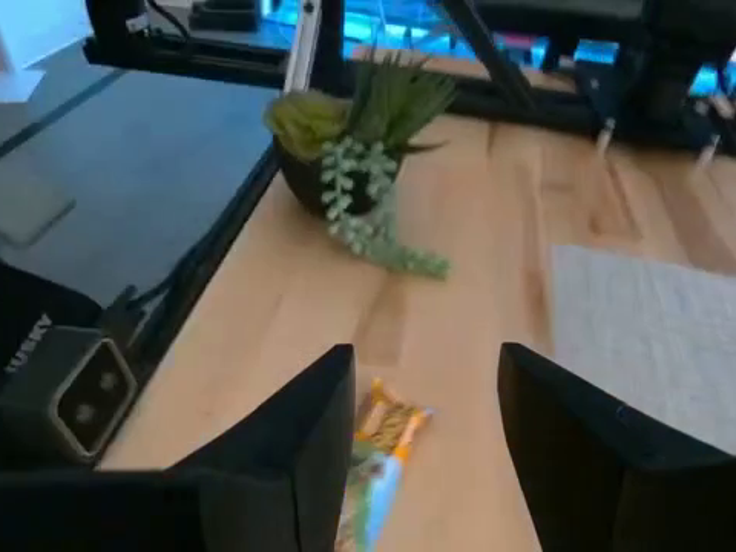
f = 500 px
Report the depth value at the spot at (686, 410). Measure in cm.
It's 29 cm away.

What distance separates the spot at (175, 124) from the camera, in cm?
I'd estimate 224 cm.

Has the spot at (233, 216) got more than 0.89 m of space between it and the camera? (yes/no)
no

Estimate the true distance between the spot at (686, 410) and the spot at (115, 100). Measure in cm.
roughly 266 cm

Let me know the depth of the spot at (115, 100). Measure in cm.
237 cm or so.

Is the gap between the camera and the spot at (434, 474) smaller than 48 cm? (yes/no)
yes

